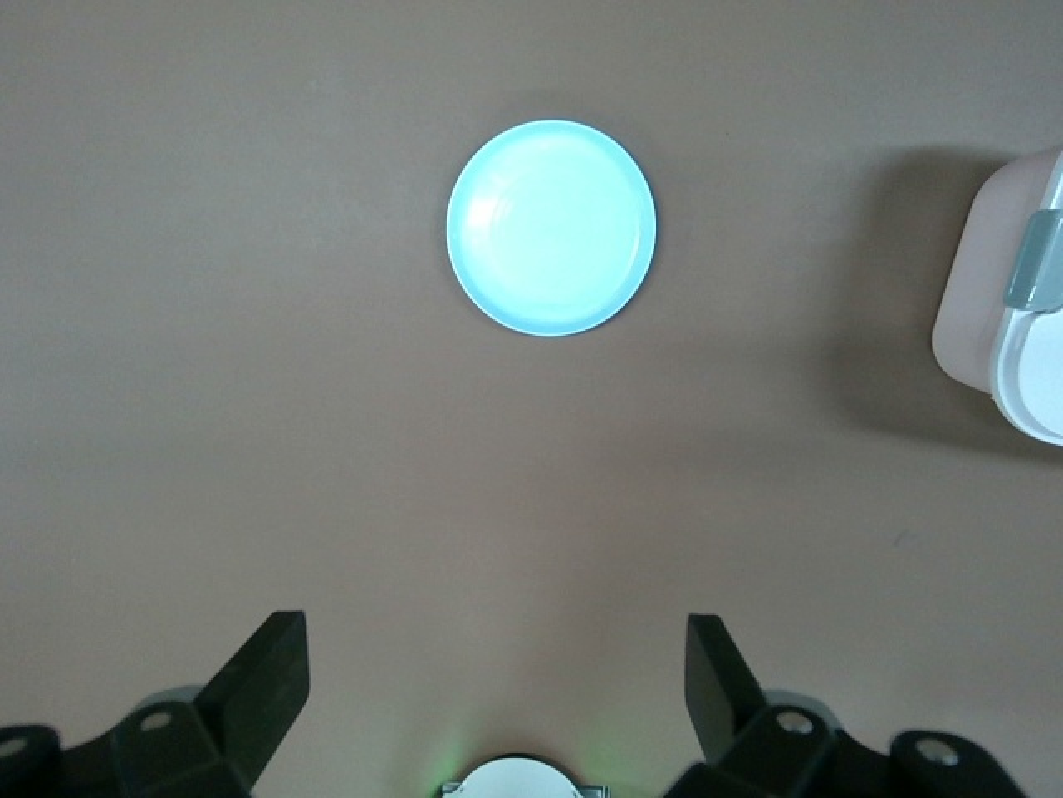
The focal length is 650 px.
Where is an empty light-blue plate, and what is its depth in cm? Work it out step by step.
Location: (552, 228)
Edge pixels: (551, 120), (551, 334)
Size in pixels = 334 - 120 = 214 px
True size ~ 18.5 cm
Depth = focal length * true size / size in pixels = 650 * 18.5 / 214 = 56.2 cm
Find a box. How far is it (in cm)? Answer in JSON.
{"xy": [1017, 300], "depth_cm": 43.4}
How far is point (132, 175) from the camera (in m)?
0.595
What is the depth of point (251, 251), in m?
0.605
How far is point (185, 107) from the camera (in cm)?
57.9
